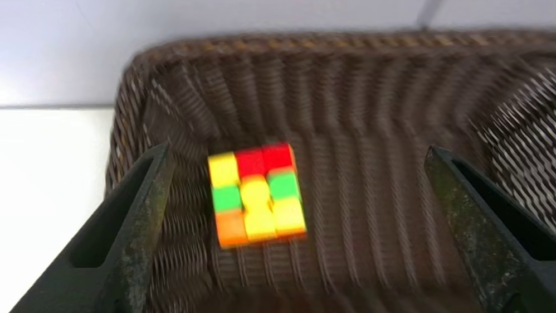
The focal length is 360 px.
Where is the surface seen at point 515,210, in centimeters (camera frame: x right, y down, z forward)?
(6.1, 1.4, 9.2)

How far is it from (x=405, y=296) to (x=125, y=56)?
0.892 ft

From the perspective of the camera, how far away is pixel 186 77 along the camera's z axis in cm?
24.1

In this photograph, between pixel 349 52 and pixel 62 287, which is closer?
pixel 62 287

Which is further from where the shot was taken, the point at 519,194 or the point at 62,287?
the point at 519,194

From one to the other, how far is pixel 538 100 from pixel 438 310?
158mm

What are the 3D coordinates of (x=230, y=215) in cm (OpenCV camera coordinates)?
(-3.0, 3.8, 22.9)

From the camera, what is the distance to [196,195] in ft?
0.912

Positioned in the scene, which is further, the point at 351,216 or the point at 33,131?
the point at 33,131

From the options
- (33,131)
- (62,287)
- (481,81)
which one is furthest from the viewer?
(33,131)

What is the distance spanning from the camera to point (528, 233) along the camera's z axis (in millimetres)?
88

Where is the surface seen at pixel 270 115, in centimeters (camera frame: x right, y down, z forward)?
(-0.6, -3.2, 28.6)

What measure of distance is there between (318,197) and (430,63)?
0.128 meters

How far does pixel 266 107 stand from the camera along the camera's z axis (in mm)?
277

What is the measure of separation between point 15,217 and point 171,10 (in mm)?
250

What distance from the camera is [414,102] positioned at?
272mm

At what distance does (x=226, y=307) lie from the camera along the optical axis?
244 millimetres

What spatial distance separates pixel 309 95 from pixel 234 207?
0.098 metres

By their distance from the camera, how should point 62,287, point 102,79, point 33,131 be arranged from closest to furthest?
point 62,287 < point 102,79 < point 33,131

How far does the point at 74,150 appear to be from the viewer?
339 mm

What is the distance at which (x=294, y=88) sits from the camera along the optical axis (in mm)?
256

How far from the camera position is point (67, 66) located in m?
0.286

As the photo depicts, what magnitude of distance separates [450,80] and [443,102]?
0.088ft
